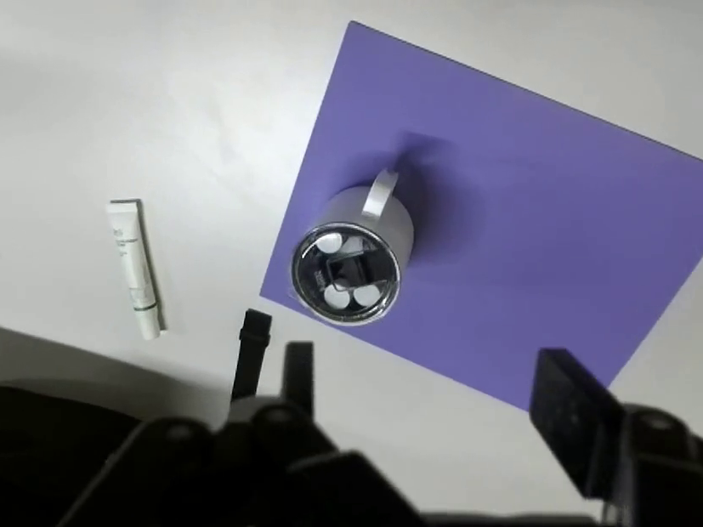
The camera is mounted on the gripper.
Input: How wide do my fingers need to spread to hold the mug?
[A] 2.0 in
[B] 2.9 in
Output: [B]
